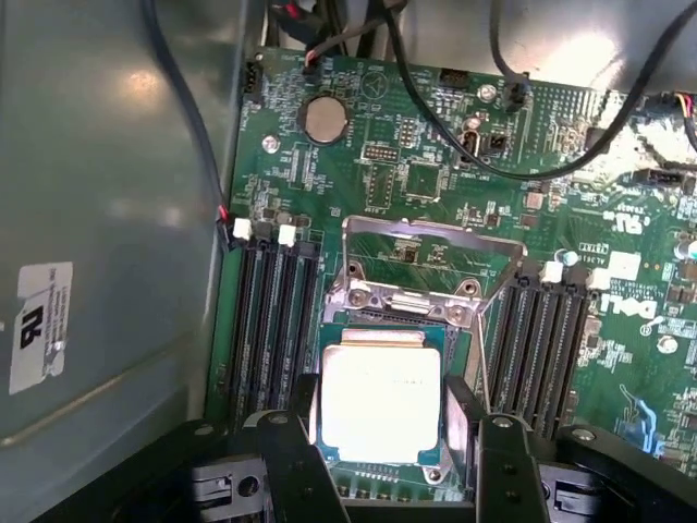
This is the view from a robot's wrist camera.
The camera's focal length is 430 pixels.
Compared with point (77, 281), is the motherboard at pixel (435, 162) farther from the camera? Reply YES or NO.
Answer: YES
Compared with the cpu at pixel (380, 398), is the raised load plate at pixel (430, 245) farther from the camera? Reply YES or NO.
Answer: YES
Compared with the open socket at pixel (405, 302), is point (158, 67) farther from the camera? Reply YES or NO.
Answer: NO
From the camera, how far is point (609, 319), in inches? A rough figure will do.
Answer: 8 in
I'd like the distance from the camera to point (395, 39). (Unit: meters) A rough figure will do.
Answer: 0.16 m
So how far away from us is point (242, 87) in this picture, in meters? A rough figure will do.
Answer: 0.20 m
